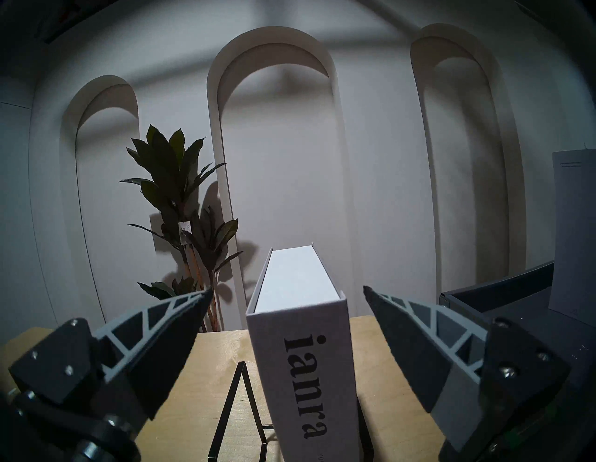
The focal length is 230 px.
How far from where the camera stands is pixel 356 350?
0.421 metres

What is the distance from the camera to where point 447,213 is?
152.5cm

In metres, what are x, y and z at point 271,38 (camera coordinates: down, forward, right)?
(-1.289, 1.362, -0.149)

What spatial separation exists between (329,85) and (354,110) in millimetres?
339

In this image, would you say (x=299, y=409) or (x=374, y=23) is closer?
(x=299, y=409)

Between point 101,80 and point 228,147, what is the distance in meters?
1.149

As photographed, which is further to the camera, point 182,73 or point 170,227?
point 182,73

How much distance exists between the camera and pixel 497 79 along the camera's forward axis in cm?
129.6

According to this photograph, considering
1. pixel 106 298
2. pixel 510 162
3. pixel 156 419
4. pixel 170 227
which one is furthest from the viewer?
pixel 106 298

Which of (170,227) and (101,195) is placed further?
(101,195)

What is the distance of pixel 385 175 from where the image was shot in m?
1.330

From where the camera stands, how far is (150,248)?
1601mm

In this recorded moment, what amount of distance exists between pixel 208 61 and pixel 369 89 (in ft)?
3.317

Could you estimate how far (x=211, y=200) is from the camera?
136.7 centimetres

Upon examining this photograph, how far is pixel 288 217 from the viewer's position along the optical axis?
1.565 meters

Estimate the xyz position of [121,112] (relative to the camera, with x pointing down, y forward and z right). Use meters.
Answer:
(-0.903, 1.507, -1.321)

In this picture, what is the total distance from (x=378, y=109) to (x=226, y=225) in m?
1.150

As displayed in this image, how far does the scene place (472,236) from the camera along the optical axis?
5.027 ft

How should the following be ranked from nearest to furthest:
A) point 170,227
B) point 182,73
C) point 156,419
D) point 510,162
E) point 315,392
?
point 315,392, point 156,419, point 170,227, point 182,73, point 510,162

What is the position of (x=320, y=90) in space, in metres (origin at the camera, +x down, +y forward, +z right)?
(-0.946, 1.464, 0.181)

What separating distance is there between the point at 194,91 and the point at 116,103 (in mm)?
801

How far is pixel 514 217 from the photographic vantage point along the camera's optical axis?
1.430 meters

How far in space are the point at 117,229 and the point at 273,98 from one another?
4.956 feet
